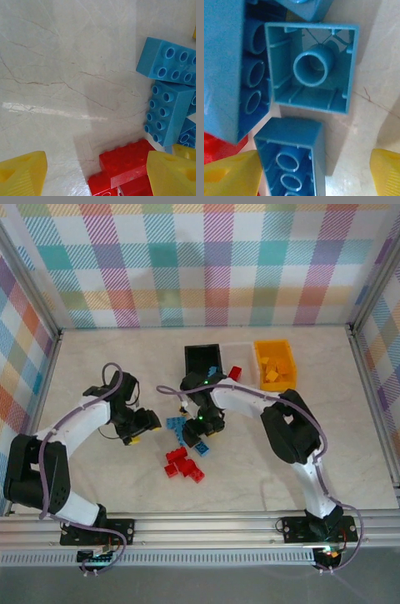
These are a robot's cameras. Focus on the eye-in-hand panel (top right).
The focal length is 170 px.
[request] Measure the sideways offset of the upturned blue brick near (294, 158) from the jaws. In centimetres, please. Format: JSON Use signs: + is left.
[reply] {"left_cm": 1.1}
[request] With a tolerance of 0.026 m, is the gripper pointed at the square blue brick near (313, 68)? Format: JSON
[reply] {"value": false}
